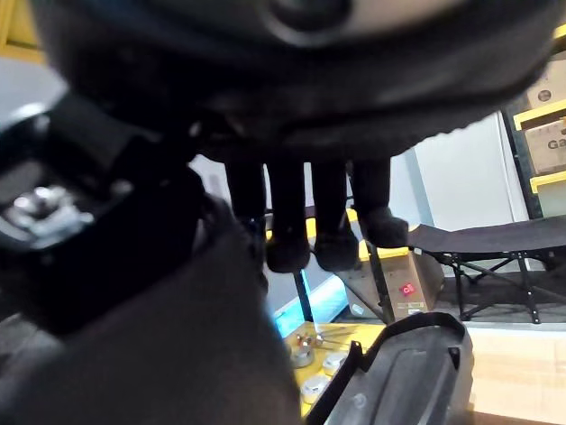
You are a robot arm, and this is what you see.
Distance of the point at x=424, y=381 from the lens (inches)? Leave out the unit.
11.7
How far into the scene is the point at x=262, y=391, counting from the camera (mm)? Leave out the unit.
76
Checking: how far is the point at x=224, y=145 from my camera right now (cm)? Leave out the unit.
6.6
